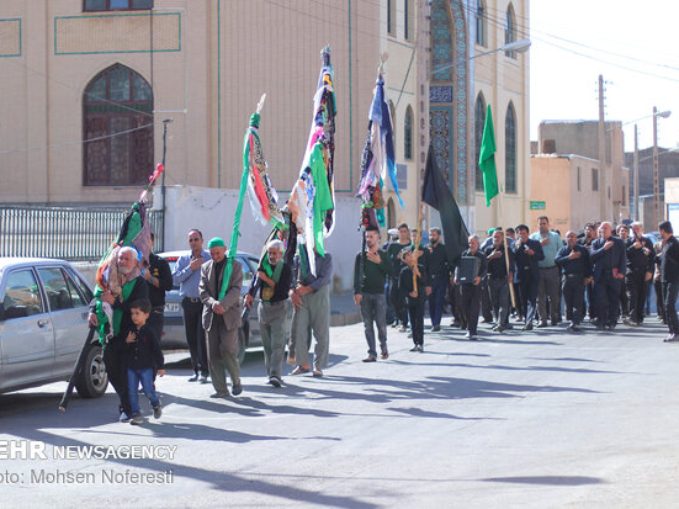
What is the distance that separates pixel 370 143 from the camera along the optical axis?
17.3m

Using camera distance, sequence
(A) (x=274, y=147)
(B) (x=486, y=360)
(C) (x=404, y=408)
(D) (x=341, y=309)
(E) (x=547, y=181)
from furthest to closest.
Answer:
(E) (x=547, y=181) > (A) (x=274, y=147) > (D) (x=341, y=309) > (B) (x=486, y=360) > (C) (x=404, y=408)

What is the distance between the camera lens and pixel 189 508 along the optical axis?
6.89m

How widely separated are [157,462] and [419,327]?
8249 millimetres

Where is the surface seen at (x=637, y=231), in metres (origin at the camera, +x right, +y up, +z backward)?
(5.52, 0.43, -20.45)

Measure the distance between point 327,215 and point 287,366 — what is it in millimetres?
2137

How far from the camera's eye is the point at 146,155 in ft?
102

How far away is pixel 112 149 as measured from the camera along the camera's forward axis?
31.2m

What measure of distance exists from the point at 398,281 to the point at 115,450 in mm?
10280

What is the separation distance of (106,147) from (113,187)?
1.22m

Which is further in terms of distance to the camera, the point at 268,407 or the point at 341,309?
the point at 341,309

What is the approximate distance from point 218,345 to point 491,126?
952 cm

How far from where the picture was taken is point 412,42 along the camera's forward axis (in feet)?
111

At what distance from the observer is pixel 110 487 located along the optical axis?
7.54m

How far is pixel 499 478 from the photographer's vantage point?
7.71 metres

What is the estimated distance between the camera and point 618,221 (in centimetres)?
6587

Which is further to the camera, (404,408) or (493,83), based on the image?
(493,83)

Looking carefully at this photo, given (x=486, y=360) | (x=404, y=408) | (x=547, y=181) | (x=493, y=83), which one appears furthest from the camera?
(x=547, y=181)

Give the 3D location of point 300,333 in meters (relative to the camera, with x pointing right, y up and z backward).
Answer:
(-0.48, -0.96, -13.39)

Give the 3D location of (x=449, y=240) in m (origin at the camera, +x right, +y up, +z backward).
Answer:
(1.82, 0.23, -18.33)

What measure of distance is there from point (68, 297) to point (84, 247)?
9169mm

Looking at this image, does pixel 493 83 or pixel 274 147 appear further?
pixel 493 83

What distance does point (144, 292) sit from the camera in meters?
10.4
